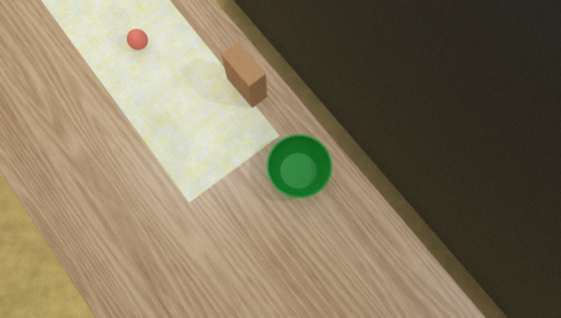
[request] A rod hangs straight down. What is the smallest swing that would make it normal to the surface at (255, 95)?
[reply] 90°
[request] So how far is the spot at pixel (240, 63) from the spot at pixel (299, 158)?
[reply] 0.218 m
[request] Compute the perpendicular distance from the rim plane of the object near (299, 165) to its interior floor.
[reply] 0.041 m
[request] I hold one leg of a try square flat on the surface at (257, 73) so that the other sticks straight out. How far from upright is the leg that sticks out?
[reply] 0°
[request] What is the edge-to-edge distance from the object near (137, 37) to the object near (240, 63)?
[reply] 0.181 m
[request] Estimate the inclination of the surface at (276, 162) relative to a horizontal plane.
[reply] 55°
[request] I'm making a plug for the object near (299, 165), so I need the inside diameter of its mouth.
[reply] 0.117 m
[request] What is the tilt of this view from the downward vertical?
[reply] 15°
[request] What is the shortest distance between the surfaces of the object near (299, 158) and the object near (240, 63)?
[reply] 0.099 m
